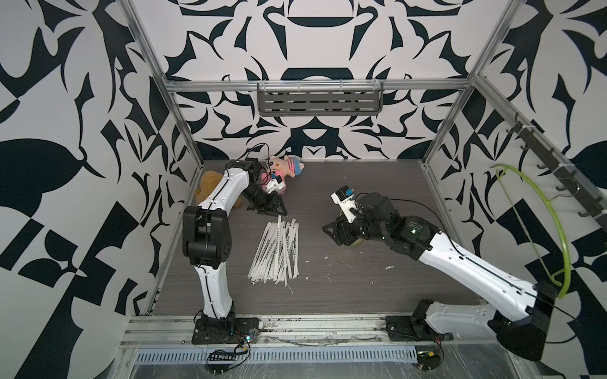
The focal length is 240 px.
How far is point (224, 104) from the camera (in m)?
1.02
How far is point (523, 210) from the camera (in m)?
0.73
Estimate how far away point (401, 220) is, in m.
0.56
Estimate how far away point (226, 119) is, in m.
1.09
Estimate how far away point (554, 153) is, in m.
0.63
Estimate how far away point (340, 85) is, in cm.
93.4
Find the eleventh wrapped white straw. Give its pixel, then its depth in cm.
(296, 272), 86.6 cm
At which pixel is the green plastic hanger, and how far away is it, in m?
(554, 276), 0.614 m
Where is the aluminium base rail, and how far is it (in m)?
(338, 331), 0.764 m
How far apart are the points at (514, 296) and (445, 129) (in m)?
0.87
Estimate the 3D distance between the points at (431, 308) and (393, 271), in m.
0.22
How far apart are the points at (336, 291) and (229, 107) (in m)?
0.85
